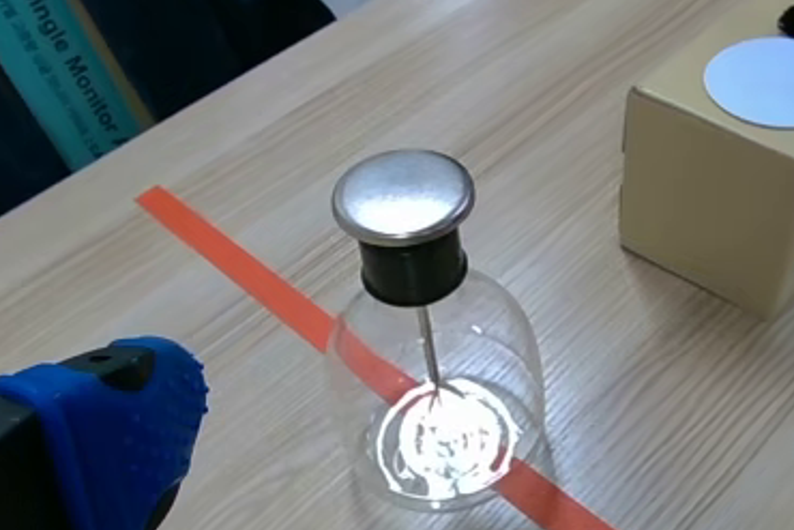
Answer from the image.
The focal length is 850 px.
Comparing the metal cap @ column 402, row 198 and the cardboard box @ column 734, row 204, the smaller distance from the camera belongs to the metal cap.
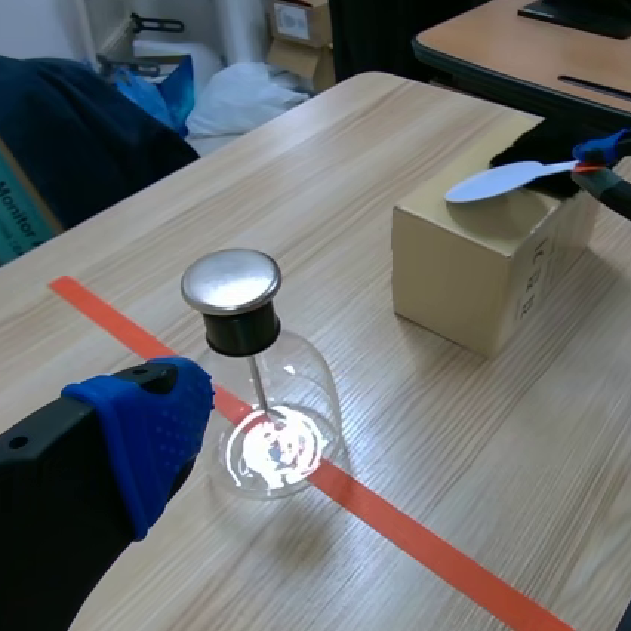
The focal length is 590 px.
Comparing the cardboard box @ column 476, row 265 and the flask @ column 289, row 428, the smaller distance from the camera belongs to the flask.
